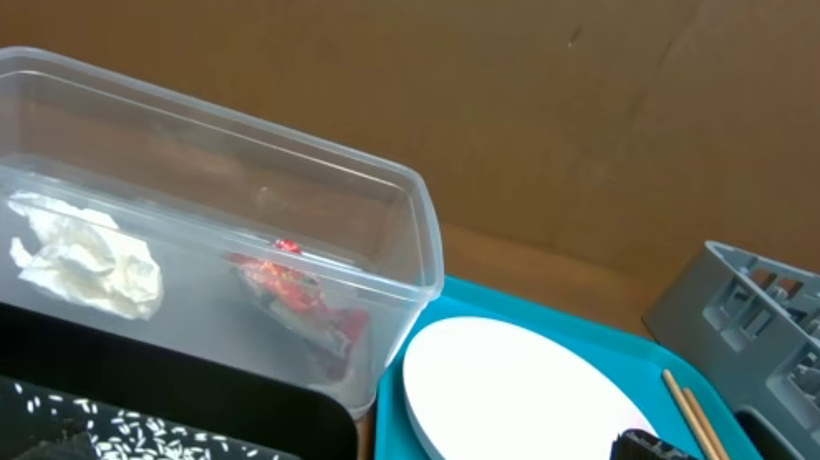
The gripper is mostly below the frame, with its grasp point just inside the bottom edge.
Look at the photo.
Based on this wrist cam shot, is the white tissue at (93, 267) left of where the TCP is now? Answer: Yes.
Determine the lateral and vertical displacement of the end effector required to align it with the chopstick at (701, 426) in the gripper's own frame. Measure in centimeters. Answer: Right 27.9 cm, then down 23.5 cm.
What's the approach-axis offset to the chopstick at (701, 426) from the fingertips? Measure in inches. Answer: 10.1 in.
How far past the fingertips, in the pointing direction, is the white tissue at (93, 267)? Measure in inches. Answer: 6.8 in.
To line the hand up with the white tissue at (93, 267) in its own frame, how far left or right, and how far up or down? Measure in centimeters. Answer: Left 13.3 cm, then down 5.1 cm.
